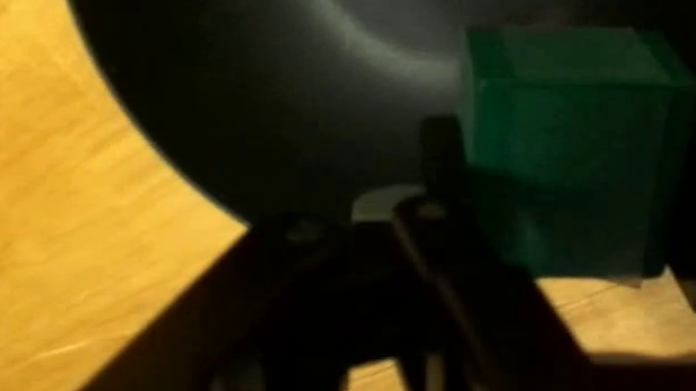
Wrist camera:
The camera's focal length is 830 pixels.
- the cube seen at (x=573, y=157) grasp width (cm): 4
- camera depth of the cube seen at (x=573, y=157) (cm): 14
